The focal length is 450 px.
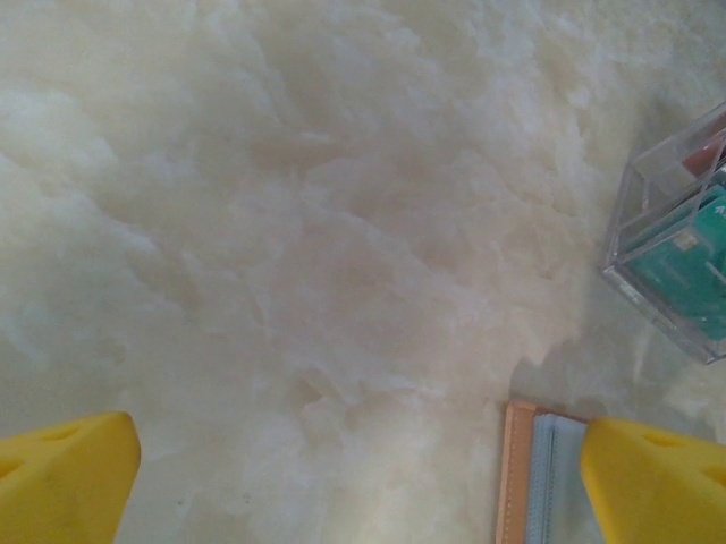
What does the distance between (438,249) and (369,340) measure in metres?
0.057

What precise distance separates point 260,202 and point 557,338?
6.45 inches

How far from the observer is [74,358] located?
0.454 feet

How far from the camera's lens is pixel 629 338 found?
0.255m

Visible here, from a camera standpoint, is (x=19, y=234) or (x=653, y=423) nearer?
(x=19, y=234)

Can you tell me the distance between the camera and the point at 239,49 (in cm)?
18.9

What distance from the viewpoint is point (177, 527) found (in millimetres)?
140

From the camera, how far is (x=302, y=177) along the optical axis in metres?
0.188

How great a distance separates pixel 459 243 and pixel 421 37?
0.115m

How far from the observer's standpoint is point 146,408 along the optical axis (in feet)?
0.471

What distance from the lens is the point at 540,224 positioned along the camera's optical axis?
24.5cm

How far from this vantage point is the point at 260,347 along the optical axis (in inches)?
6.46

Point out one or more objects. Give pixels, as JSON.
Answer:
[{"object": "clear box", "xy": [669, 261]}]

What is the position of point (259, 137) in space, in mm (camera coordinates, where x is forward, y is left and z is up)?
(184, 40, 57)

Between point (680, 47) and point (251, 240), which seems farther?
point (680, 47)

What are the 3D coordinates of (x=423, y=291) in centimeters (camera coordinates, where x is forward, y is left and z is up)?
(20.1, -3.1, -0.7)

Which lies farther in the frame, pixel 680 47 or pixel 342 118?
pixel 680 47

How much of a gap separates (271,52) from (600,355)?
227mm
